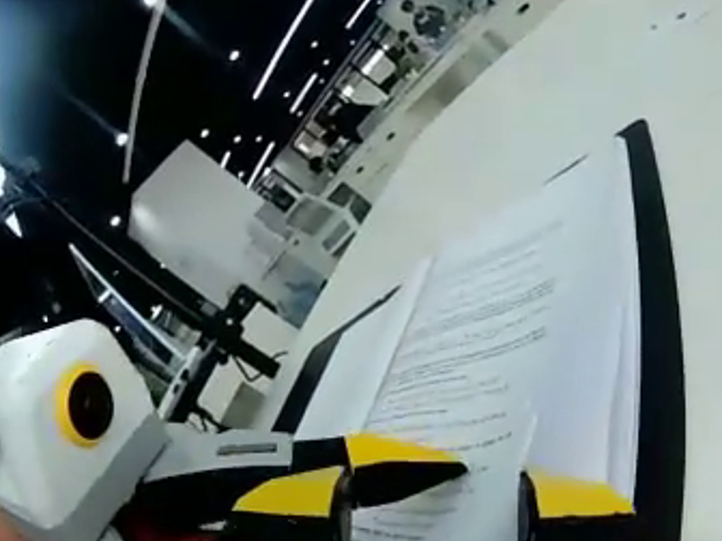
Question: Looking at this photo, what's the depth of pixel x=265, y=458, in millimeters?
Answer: About 171 millimeters

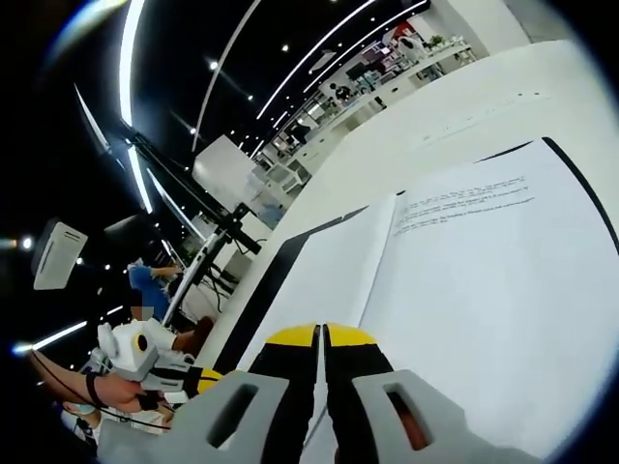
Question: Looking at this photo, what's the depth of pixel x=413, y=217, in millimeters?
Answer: About 174 millimeters

